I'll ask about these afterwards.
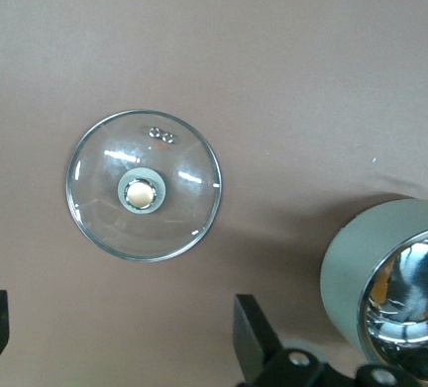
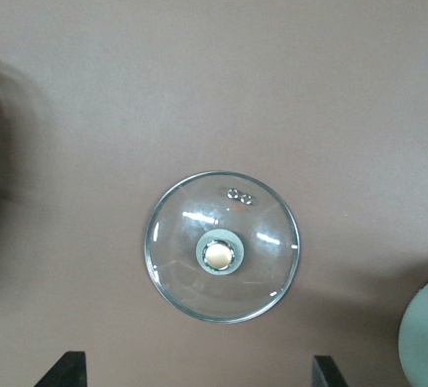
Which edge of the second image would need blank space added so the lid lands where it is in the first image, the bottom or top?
Bottom.
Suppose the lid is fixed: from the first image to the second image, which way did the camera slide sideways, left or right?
Left.
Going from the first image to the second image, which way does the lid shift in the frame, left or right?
Right.
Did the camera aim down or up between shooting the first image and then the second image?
Up.
